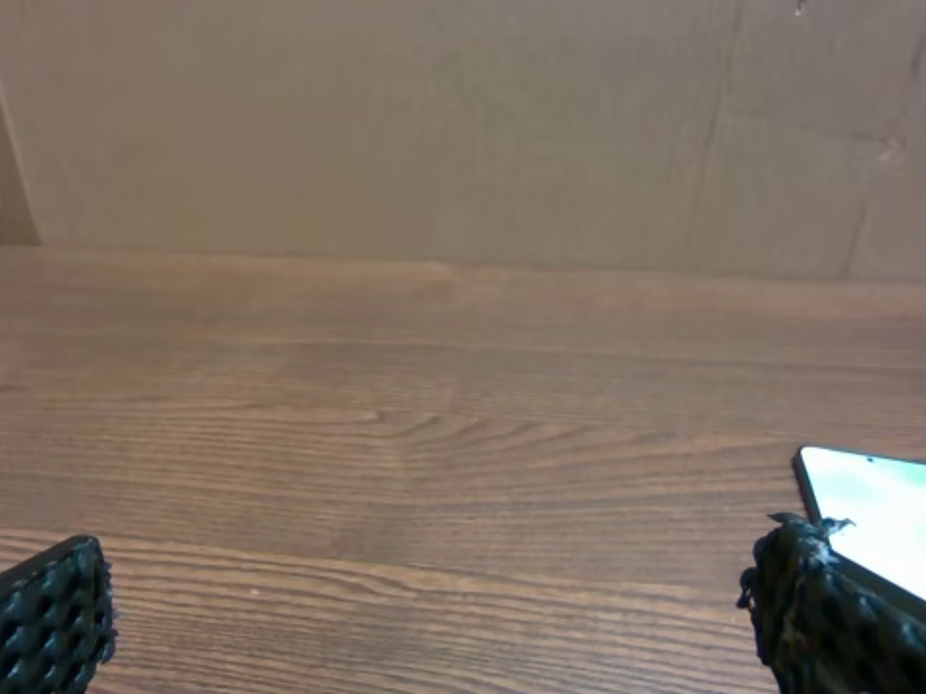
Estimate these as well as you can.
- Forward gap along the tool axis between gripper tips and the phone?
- 15.8cm.
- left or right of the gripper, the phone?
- Right.
